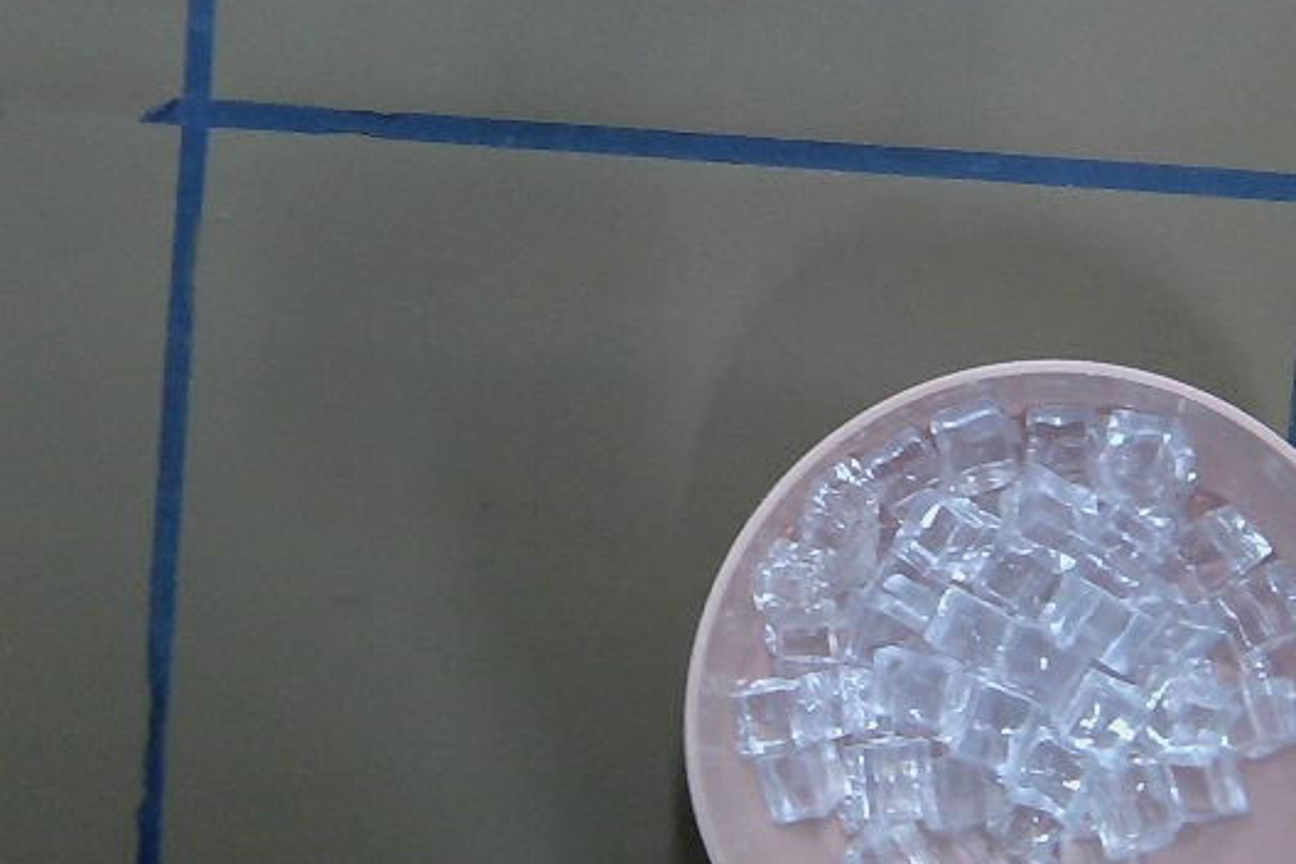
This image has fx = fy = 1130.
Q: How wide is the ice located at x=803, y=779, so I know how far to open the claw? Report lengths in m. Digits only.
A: 0.027
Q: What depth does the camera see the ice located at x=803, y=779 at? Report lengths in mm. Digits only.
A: 360
